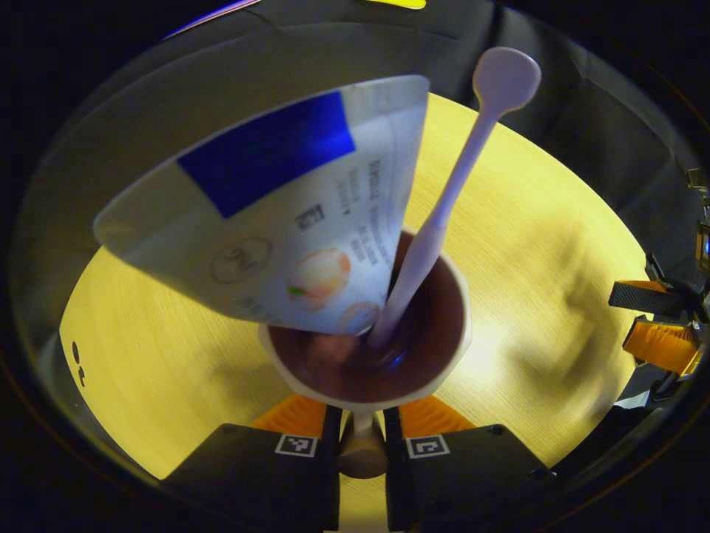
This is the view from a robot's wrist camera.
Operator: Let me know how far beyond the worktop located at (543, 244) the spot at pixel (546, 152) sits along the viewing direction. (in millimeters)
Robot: About 92 millimetres
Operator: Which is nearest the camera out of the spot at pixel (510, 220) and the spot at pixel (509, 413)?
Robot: The spot at pixel (509, 413)
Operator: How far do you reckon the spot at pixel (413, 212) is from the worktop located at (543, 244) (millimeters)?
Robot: About 178 millimetres
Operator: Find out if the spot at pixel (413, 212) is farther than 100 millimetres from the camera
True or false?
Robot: True
